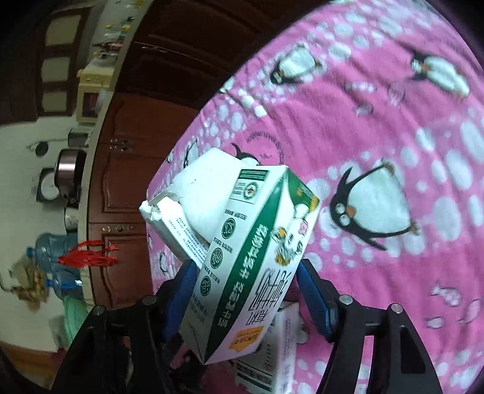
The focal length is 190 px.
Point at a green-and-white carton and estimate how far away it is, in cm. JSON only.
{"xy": [257, 258], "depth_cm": 8.6}
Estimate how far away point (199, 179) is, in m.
0.144
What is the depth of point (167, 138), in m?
0.984
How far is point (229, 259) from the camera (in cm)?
9.1
